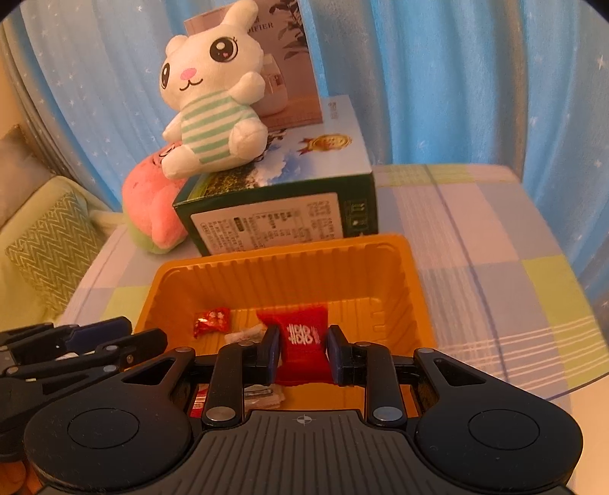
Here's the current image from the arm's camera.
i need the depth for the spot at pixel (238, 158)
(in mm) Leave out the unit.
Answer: 259
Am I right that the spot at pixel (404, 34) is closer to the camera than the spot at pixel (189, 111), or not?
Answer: no
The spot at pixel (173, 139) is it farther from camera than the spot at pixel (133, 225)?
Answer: no
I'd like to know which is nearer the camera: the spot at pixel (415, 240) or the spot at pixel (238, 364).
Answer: spot at pixel (238, 364)
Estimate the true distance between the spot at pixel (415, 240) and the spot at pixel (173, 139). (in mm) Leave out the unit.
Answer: 311
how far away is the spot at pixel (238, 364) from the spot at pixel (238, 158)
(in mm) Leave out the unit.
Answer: 226
